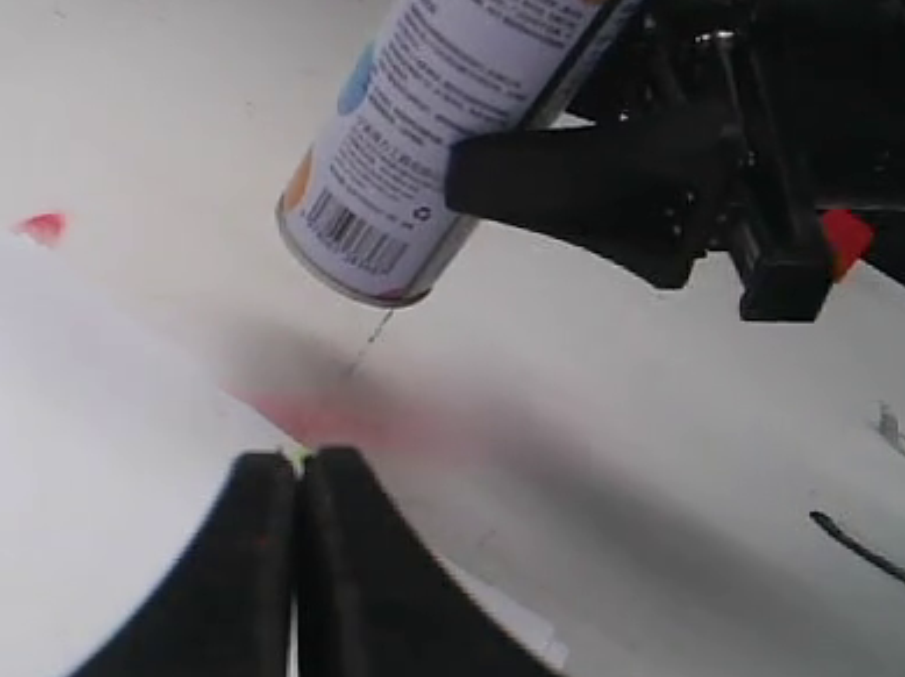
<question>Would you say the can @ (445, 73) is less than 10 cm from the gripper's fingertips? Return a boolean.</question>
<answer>false</answer>
